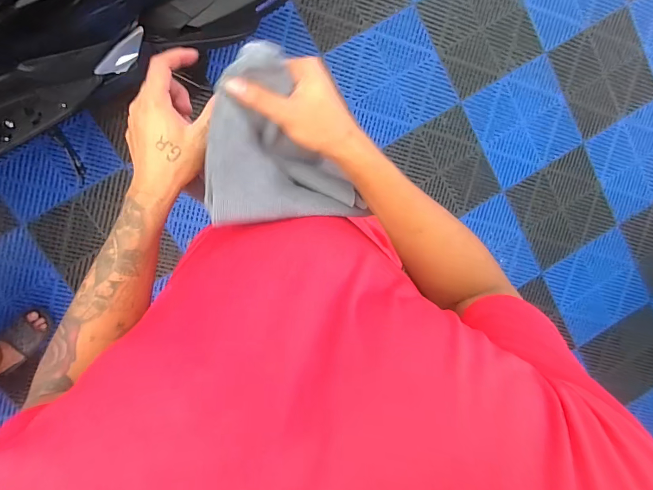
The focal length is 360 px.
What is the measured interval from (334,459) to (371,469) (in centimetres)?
1.7

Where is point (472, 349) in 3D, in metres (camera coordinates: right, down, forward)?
(0.089, 0.064, 0.226)

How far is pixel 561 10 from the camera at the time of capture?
4.473 feet

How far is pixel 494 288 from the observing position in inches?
15.09

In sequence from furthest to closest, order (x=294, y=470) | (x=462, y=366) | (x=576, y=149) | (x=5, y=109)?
1. (x=576, y=149)
2. (x=5, y=109)
3. (x=462, y=366)
4. (x=294, y=470)

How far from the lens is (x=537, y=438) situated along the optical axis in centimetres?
18.9

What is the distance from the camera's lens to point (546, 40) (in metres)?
1.385

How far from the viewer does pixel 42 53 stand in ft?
2.464

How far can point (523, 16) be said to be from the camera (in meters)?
1.368

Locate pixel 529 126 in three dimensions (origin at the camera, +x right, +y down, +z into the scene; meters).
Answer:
(0.803, -0.470, 1.425)

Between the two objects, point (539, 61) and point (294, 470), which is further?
point (539, 61)

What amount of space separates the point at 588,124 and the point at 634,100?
0.188 metres

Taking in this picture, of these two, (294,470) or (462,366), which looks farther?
(462,366)

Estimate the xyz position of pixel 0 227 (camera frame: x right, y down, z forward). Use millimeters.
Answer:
(-1156, -63, 1275)

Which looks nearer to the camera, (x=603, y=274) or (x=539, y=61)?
(x=539, y=61)

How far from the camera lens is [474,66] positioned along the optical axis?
54.01 inches

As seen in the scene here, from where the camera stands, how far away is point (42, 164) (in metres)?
1.237

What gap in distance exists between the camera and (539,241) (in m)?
1.507

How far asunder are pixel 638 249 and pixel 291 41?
1.646 meters

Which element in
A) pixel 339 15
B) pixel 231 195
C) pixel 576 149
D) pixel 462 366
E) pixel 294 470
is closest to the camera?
pixel 294 470

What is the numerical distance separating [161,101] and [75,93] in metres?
0.802

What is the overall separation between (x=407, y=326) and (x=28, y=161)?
150.1 cm

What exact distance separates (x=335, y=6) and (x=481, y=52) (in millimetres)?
578
